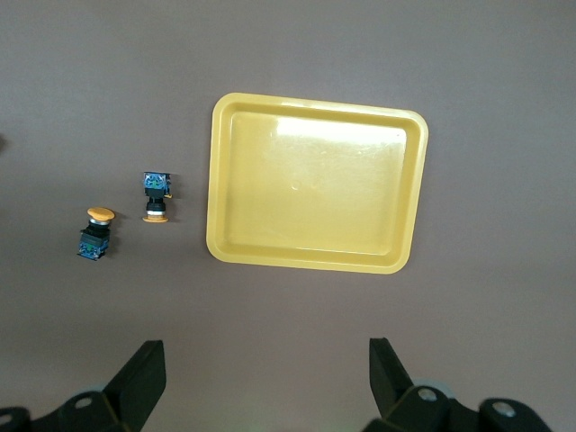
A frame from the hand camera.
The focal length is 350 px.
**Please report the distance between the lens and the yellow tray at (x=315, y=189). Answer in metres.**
0.575 metres, roughly.

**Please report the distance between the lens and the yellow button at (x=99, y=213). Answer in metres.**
0.545 metres, roughly.

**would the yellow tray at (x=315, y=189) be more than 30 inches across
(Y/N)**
N

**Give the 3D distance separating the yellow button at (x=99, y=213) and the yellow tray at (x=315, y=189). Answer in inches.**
Just about 13.6 inches.

